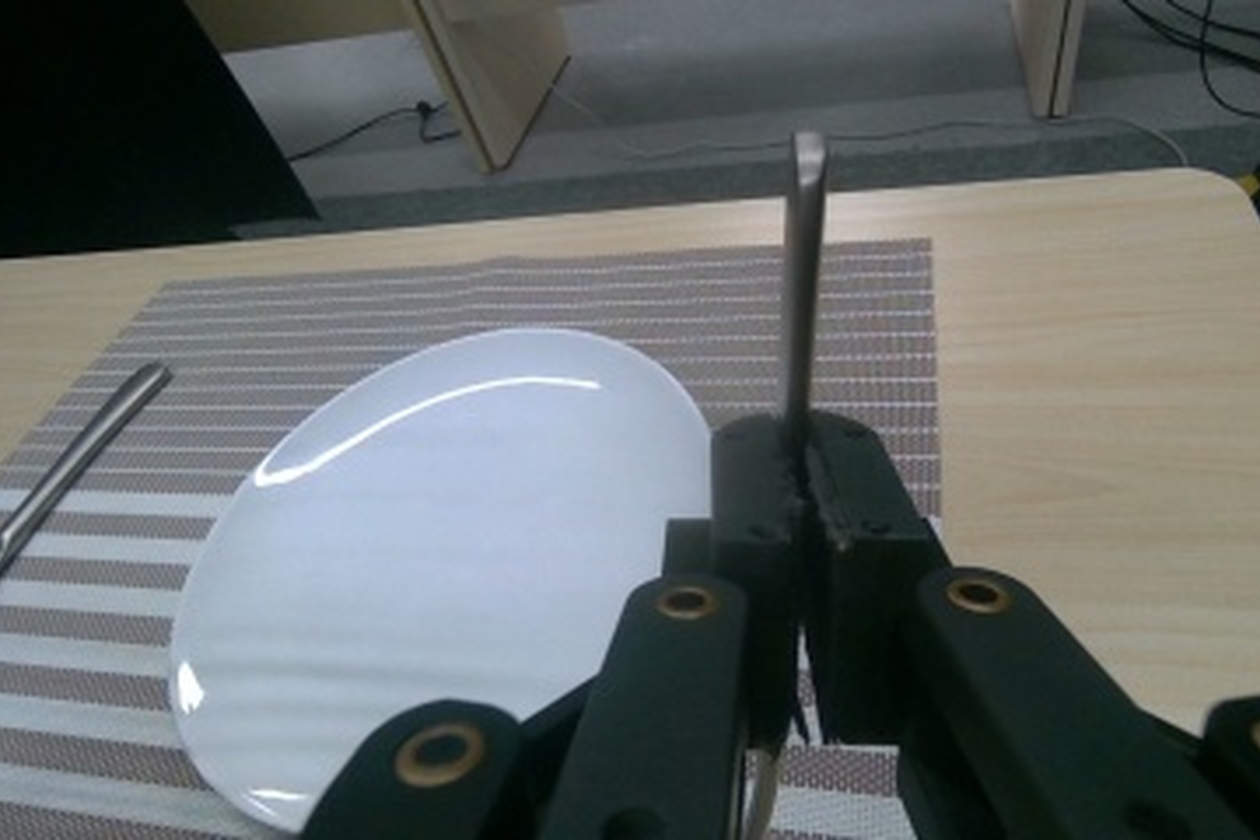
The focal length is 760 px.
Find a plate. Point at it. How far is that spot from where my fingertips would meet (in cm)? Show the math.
Where the fingertips would meet: at (777, 466), depth ≈ 11.2 cm
Plate: at (446, 526), depth ≈ 28.8 cm
Ahead = object depth - fingertip depth = 28.8 - 11.2 = 17.6 cm
Right of the fingertips ≈ -11.2 cm
Down from the fingertips ≈ 3.3 cm
Straight-line distance = √(ahead² + right² + down²) = √(17.6² + (-11.2)² + 3.3²) = 21.1 cm
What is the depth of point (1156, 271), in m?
0.311
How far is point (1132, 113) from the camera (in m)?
1.462
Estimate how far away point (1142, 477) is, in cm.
25.3
